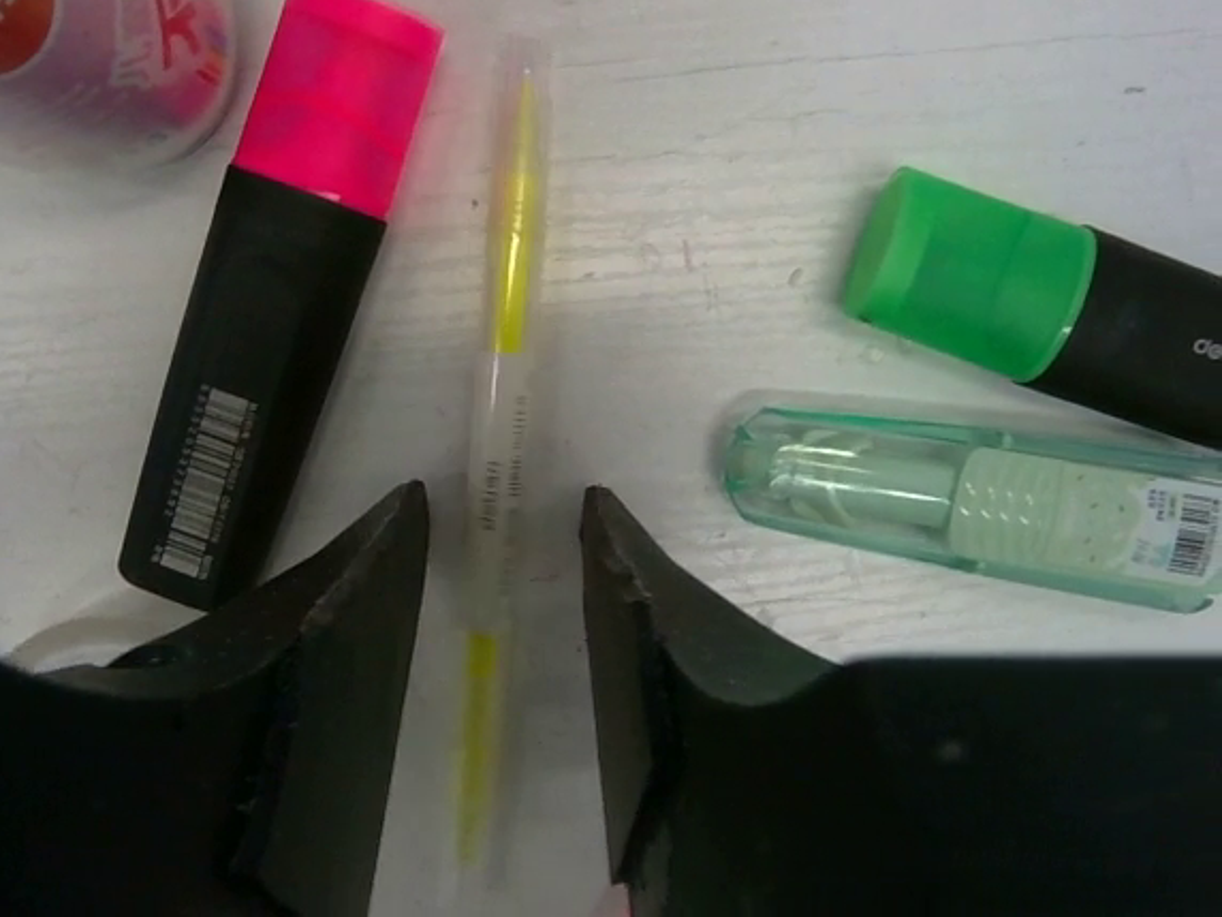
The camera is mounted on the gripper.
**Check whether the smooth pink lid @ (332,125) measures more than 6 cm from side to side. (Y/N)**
N

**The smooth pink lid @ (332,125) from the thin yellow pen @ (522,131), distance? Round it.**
That's roughly 3 cm.

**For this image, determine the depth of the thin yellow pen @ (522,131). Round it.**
About 15 cm from the camera.

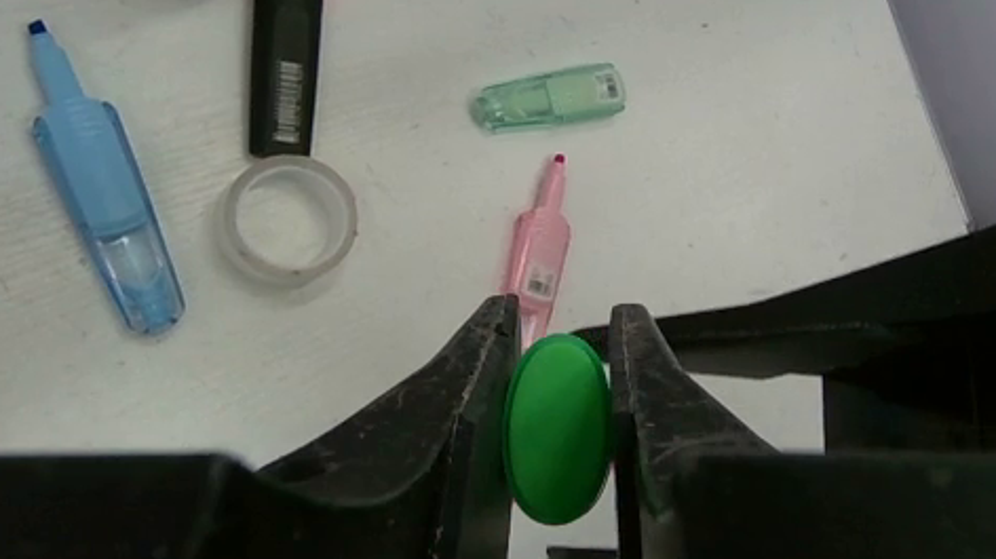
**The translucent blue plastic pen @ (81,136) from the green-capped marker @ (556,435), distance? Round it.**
That's roughly 25 cm.

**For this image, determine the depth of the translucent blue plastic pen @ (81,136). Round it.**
About 29 cm from the camera.

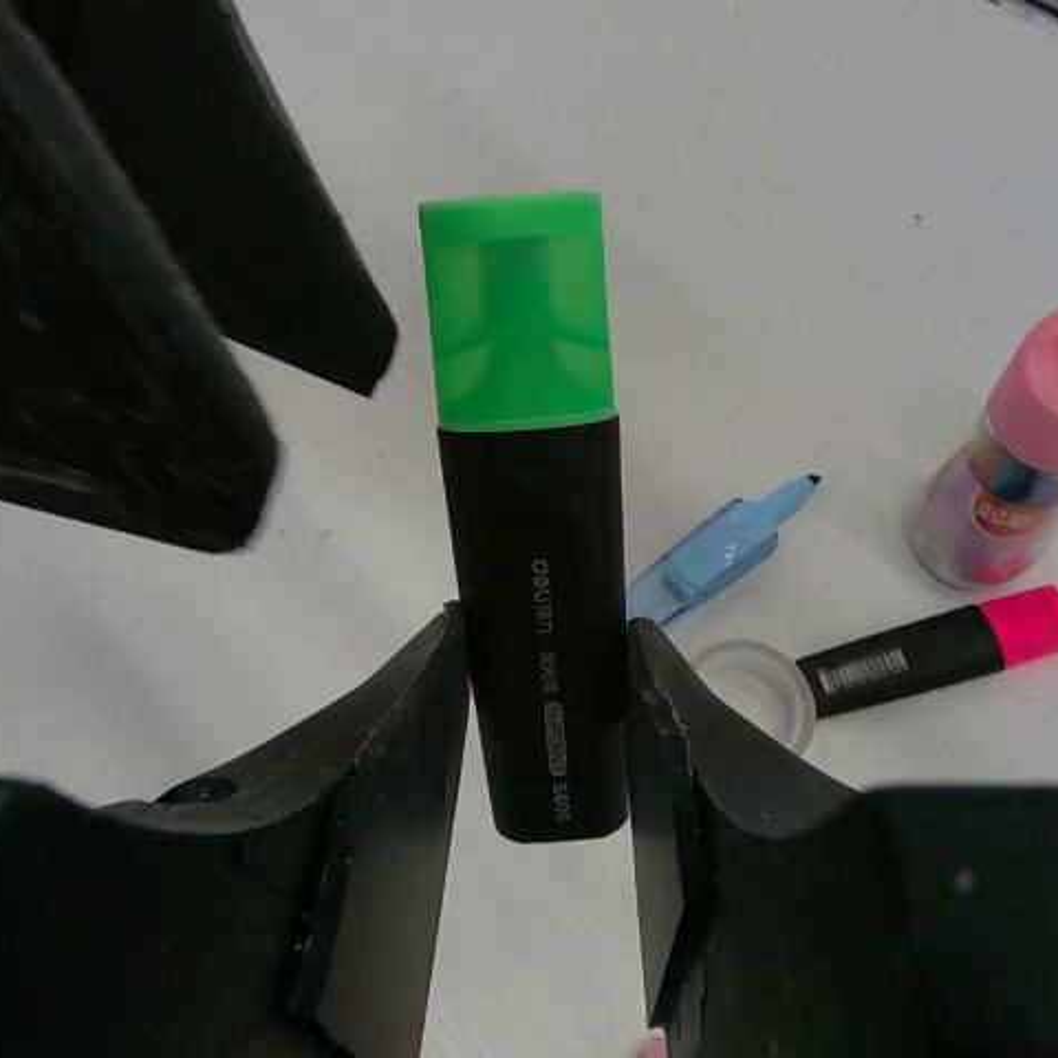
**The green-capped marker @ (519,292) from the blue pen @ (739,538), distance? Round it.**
That's roughly 24 cm.

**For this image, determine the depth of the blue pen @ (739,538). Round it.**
About 35 cm from the camera.

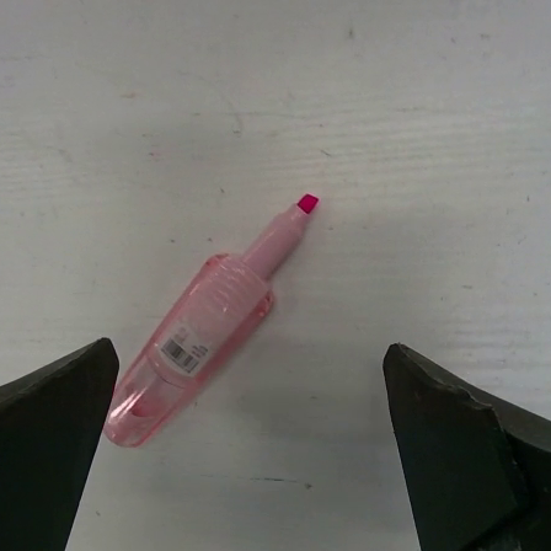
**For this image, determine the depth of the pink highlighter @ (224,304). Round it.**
About 16 cm from the camera.

